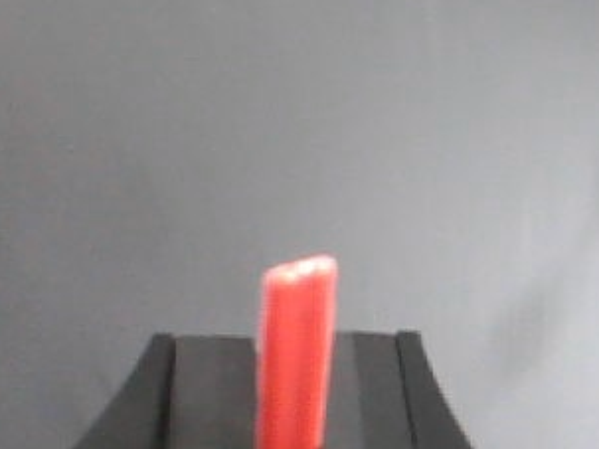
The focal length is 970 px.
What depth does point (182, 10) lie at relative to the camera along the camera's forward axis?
310 mm

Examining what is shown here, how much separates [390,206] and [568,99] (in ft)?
0.217

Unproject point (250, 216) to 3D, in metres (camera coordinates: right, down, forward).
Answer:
(-0.014, -0.002, 0.284)

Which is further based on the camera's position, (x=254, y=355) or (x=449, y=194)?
(x=449, y=194)

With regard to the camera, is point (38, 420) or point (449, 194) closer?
point (38, 420)

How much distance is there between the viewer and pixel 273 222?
0.283 meters

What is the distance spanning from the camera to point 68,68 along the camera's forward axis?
0.990 ft

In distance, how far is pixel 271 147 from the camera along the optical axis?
0.958 ft

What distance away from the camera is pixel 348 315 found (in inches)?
10.74

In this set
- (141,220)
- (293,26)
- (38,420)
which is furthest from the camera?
(293,26)

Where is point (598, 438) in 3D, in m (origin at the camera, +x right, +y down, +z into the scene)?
(0.078, 0.055, 0.260)

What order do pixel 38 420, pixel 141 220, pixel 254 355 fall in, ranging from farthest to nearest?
pixel 141 220
pixel 38 420
pixel 254 355

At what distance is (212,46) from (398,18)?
0.197 feet

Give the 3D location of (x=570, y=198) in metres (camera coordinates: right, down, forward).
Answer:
(0.079, -0.008, 0.286)

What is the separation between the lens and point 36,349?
268 millimetres

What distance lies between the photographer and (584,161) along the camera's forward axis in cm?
29.1

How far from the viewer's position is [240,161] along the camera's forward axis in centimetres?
29.0

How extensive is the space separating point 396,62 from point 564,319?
0.304 ft

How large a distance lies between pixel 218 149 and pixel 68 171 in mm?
45

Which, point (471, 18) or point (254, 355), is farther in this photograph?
point (471, 18)

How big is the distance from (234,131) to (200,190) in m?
0.022

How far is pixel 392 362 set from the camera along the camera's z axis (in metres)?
0.112

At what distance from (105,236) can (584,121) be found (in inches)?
5.78
